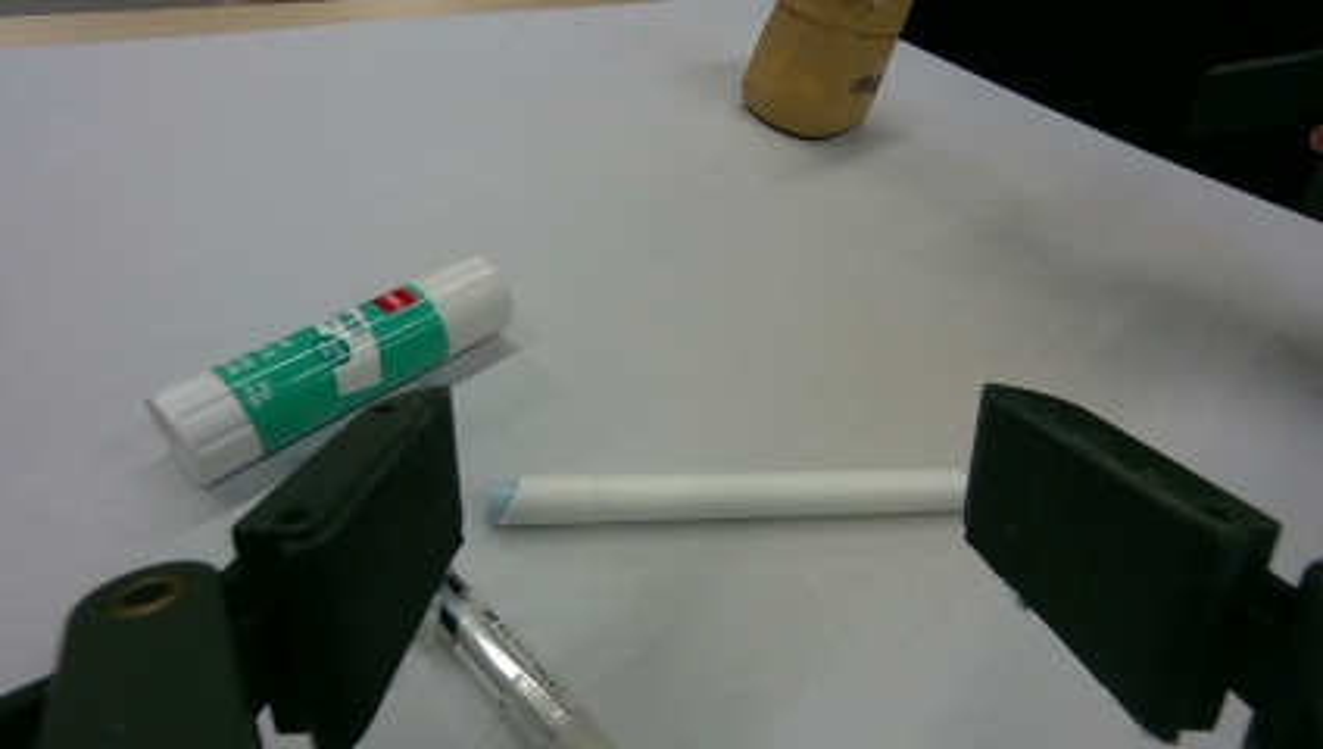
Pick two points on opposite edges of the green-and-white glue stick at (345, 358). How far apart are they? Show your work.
Physical size ≈ 9.5 cm
Opposite edges: (174, 445), (500, 281)
Size in pixels = √((500 - 174)² + (445 - 281)²) = 365 px
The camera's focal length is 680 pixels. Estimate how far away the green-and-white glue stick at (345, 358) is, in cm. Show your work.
Depth = focal length × physical size / size in pixels = 680 × 9.5 / 365 = 17.7 cm
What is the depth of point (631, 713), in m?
0.148
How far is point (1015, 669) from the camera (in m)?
0.173
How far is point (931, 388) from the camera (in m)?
0.250
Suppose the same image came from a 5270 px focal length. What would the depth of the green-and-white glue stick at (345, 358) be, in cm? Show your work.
Depth = focal length × physical size / size in pixels = 5270 × 9.5 / 365 = 137.2 cm
